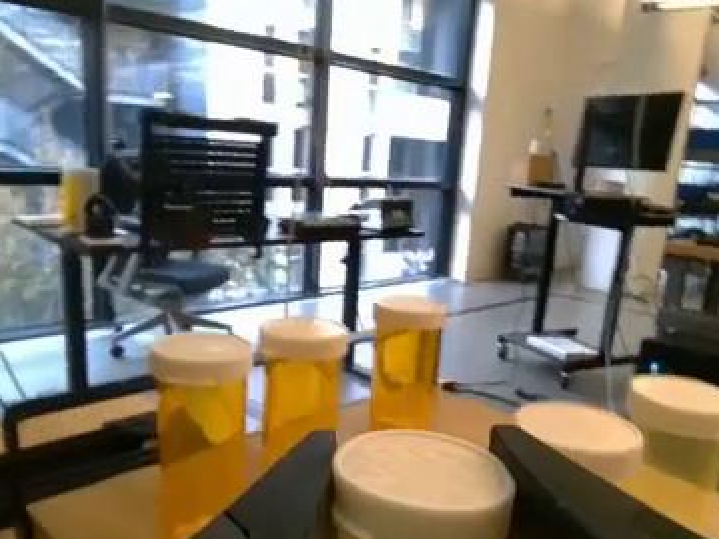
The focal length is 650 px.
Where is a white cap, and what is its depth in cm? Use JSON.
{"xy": [422, 486], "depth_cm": 8.5}
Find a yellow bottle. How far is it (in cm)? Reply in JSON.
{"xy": [302, 344], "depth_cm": 18.1}
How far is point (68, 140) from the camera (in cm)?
330.0
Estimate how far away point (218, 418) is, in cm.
16.7
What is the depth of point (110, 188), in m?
2.272
